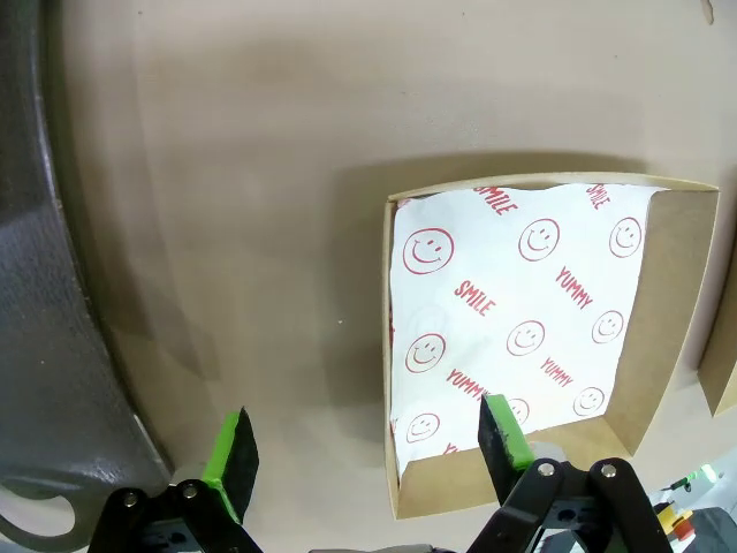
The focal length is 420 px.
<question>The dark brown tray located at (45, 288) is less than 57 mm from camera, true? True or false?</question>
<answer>False</answer>
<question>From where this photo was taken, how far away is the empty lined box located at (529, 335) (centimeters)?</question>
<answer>16.5 cm</answer>
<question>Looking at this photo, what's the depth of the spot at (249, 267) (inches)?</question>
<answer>5.5 in</answer>
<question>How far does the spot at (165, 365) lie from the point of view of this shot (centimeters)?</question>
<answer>15.1 cm</answer>
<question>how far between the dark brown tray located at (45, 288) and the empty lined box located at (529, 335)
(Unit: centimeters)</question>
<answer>19.8 cm</answer>
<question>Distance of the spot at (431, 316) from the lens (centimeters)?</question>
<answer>15.3 cm</answer>
